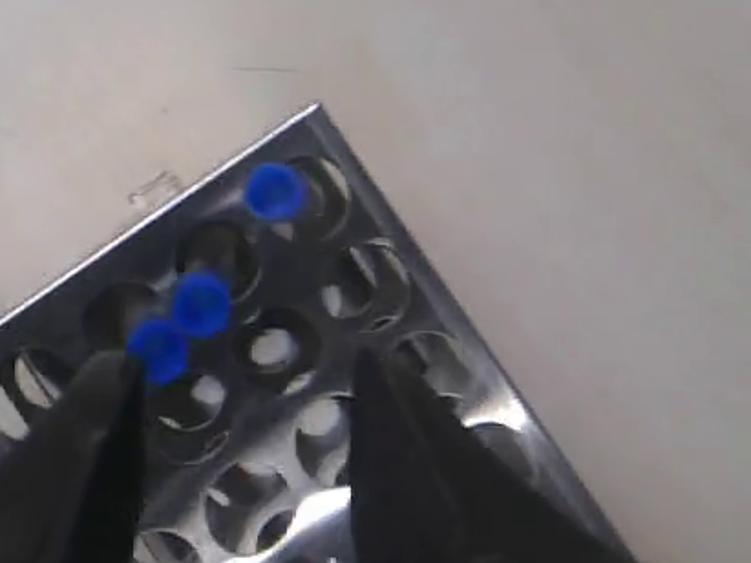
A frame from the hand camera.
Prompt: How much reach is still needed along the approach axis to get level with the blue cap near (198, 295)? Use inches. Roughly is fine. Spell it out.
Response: Two inches.

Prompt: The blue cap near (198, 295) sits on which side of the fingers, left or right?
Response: Left.

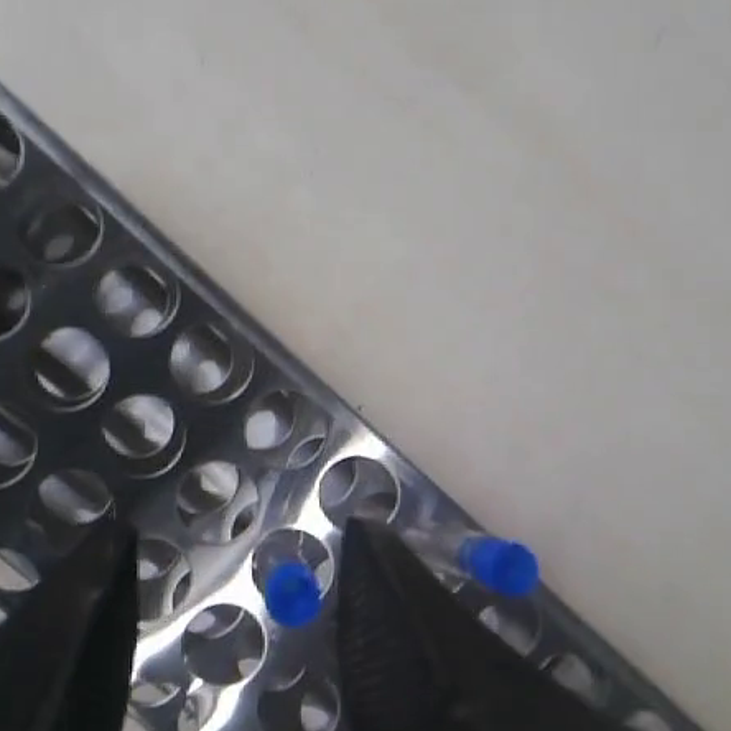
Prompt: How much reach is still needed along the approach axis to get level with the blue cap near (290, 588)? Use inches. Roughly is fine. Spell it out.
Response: Two inches.

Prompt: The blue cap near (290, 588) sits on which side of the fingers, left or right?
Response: Right.

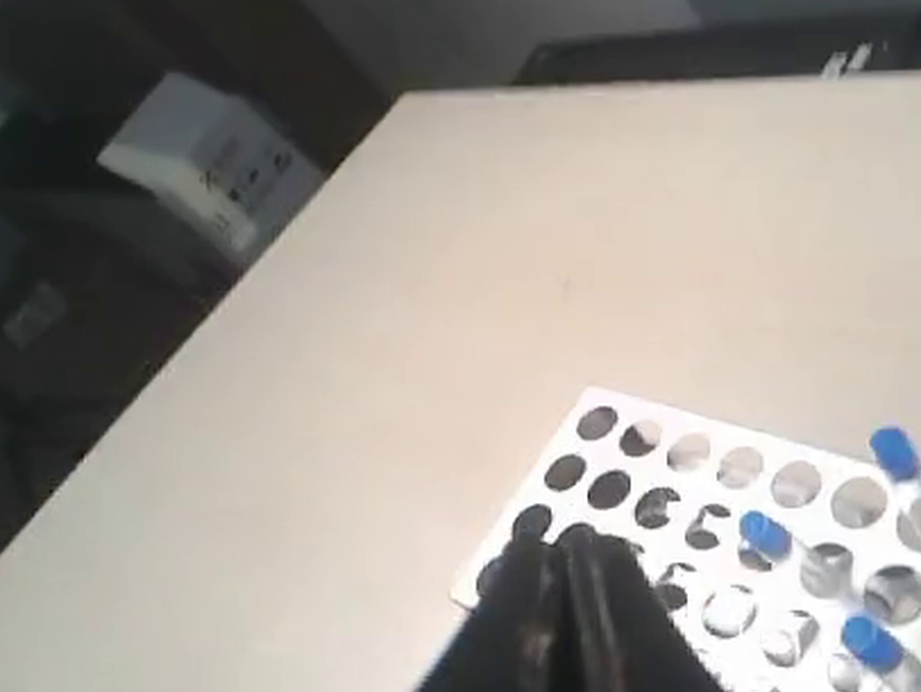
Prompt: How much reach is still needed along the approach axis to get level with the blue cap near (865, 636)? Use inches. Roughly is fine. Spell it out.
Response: Eight inches.

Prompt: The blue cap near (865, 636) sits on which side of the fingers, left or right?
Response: Right.

